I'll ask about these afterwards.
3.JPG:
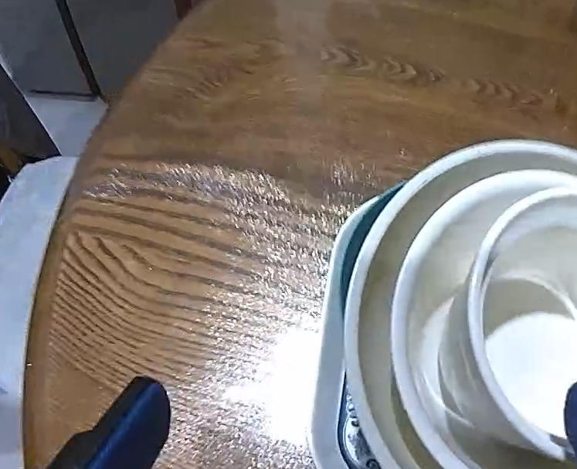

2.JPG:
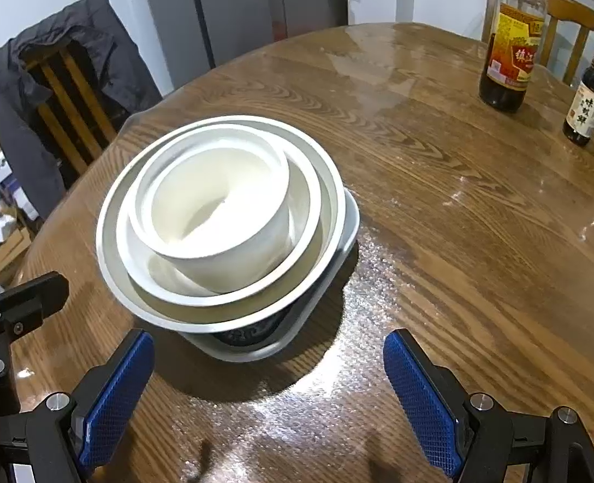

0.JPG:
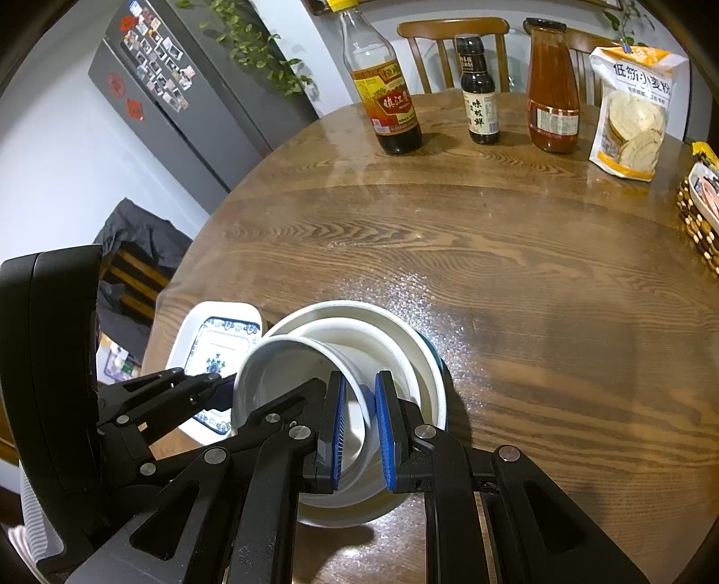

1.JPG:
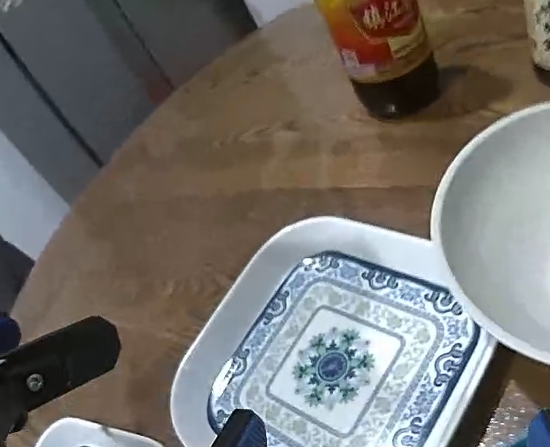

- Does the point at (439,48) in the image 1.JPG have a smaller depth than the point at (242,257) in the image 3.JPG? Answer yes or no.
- No.
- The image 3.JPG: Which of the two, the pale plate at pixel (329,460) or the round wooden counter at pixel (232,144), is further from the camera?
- The round wooden counter.
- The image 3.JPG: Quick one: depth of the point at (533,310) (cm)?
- ~14.7cm.
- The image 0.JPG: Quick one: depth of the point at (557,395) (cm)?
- ~15.4cm.
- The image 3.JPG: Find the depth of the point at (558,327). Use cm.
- ~14.5cm.
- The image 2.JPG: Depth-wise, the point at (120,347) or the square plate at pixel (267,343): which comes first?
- The point at (120,347).
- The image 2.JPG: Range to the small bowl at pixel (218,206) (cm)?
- ~19.8cm.
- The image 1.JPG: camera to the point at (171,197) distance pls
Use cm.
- ~41.9cm.
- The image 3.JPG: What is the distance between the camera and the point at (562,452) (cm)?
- ~9.7cm.
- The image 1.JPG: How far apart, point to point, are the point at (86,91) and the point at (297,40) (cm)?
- ~93.7cm.
